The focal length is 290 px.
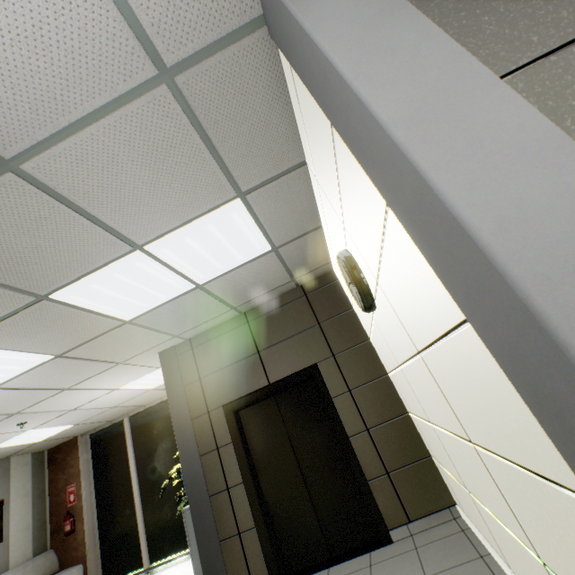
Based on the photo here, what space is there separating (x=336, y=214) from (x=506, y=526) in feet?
6.99

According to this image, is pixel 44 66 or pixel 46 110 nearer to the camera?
pixel 44 66

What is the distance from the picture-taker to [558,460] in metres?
0.77

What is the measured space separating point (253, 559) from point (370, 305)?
3.53 m

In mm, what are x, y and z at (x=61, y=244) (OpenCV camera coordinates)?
(-1693, -320, 2154)

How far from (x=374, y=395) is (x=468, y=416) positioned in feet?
8.38

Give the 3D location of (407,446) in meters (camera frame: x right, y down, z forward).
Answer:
(1.45, 1.93, 3.47)

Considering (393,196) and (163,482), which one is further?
(163,482)

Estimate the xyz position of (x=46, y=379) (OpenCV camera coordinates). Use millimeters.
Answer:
(-3360, 1283, 4004)

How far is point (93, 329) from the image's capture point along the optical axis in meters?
3.34

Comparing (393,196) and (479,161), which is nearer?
(479,161)

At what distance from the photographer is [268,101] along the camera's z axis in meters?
1.80

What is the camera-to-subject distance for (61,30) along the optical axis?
1216 mm

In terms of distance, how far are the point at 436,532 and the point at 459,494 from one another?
75 cm

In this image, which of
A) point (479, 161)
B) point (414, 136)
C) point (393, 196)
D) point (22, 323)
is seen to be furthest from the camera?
point (22, 323)

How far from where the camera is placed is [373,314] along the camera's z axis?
2668 millimetres

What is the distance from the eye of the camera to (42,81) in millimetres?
1330

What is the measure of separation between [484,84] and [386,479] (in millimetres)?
3939

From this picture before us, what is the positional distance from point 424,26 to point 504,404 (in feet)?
3.91

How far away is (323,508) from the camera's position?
3.57 meters

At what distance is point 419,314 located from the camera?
1351 mm

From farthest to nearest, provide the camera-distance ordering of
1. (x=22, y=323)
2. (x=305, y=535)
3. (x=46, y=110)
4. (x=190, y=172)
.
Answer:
(x=305, y=535)
(x=22, y=323)
(x=190, y=172)
(x=46, y=110)

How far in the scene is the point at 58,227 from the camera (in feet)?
6.63
